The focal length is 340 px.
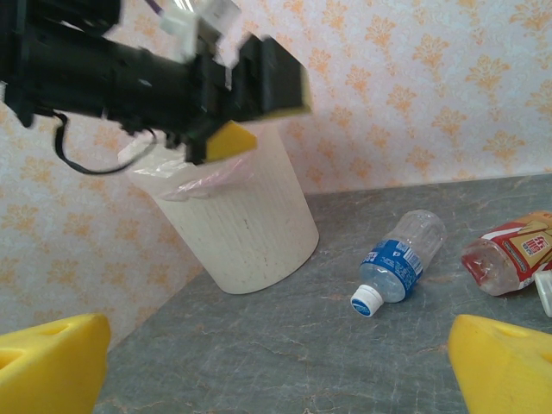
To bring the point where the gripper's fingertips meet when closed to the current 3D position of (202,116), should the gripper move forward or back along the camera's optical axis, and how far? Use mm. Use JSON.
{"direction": "forward", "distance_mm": 146}

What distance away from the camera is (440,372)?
30.6cm

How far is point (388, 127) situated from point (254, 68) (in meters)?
0.492

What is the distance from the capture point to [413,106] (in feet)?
2.022

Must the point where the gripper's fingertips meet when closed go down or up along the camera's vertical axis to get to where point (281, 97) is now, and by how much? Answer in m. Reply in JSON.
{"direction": "up", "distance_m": 0.112}

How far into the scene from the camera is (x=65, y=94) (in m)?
0.216

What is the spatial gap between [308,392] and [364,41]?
0.571 m

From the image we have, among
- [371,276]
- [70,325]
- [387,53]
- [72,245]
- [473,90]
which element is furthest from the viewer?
[72,245]

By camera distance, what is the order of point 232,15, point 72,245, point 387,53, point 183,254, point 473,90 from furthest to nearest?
1. point 183,254
2. point 72,245
3. point 387,53
4. point 473,90
5. point 232,15

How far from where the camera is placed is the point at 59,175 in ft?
2.112

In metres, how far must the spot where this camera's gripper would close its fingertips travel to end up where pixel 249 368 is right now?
0.368

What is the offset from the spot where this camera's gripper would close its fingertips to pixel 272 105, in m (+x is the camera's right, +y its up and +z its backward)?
(-0.005, 0.104, -0.143)

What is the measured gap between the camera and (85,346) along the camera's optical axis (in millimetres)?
83

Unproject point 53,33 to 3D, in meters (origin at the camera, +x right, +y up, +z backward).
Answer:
(-0.140, 0.106, -0.207)

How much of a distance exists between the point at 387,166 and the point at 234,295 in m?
0.412

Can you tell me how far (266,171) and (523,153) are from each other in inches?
16.33

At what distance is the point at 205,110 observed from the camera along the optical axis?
0.767ft

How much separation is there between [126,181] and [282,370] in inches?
20.87

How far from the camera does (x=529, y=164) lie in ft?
1.779

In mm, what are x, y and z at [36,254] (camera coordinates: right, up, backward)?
(-448, -92, -615)

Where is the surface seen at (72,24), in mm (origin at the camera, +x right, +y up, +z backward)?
(-134, 116, -215)

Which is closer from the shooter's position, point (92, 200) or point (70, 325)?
point (70, 325)

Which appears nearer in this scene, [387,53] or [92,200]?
[387,53]

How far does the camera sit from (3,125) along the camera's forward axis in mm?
590

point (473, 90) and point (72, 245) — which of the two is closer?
point (473, 90)

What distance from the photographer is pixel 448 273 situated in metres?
0.408

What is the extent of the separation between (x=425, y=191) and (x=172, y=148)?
0.480 metres
